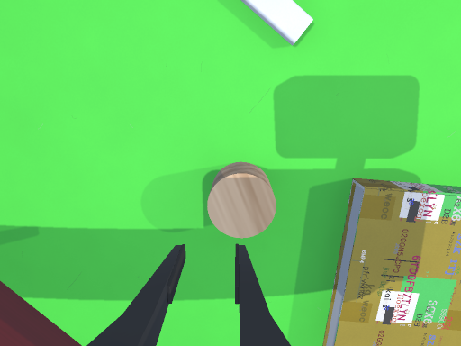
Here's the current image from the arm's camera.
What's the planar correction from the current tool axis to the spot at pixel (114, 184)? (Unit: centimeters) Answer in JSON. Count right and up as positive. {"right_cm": -6, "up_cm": 0}
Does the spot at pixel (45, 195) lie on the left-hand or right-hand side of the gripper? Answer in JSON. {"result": "left"}
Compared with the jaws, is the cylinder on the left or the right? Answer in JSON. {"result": "right"}
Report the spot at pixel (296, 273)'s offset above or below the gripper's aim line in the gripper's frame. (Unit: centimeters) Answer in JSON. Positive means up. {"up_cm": -6}
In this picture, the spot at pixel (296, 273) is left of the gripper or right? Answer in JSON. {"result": "right"}
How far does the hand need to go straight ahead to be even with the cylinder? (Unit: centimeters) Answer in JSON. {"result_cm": 5}
